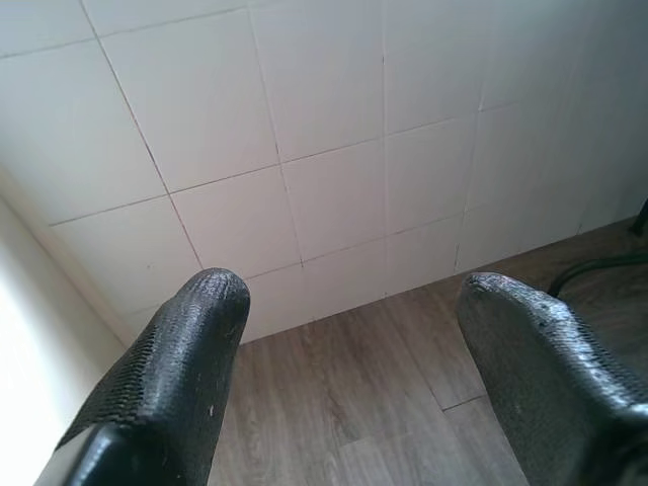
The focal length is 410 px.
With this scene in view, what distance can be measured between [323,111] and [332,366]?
0.54 meters

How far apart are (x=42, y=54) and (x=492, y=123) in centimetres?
72.7

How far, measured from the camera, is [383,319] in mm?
989

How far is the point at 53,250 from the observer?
2.206ft

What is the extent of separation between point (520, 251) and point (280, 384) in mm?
711

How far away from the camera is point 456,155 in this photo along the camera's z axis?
813 millimetres

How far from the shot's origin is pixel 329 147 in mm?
711

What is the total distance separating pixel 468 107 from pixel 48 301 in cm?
77.6

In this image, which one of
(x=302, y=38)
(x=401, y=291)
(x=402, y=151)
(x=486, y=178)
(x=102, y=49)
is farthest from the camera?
(x=401, y=291)

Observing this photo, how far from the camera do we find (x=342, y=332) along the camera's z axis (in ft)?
3.19

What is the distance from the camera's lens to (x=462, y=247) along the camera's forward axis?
1.00 m

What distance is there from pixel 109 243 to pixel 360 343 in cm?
56.2

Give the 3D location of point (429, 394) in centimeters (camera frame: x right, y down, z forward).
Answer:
(20.8, 31.1, 83.8)

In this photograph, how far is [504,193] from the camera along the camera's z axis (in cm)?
92.7

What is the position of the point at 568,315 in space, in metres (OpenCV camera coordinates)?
(0.042, 0.013, 0.072)

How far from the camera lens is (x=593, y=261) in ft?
2.65

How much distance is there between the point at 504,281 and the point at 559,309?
0.056 feet

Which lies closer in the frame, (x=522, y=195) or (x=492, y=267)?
(x=522, y=195)

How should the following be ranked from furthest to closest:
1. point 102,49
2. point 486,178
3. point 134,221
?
point 486,178 > point 134,221 > point 102,49

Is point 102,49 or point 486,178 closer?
point 102,49

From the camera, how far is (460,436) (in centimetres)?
76.9

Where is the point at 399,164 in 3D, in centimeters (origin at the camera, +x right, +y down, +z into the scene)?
(13.5, -14.8, 78.3)

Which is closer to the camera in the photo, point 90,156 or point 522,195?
point 90,156
